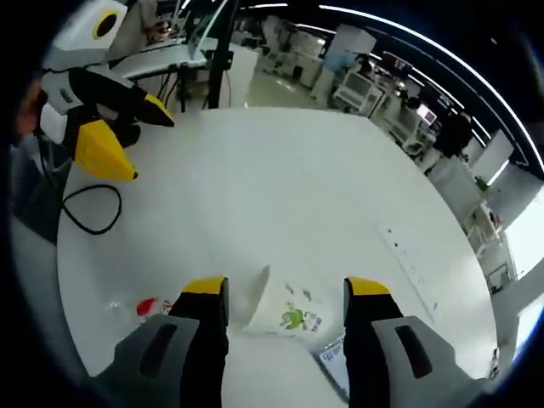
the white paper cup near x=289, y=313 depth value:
5.3 inches
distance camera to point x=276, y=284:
6.0 inches
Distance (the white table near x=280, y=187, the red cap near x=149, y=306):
10.4 inches
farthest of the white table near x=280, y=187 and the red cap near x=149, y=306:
the white table
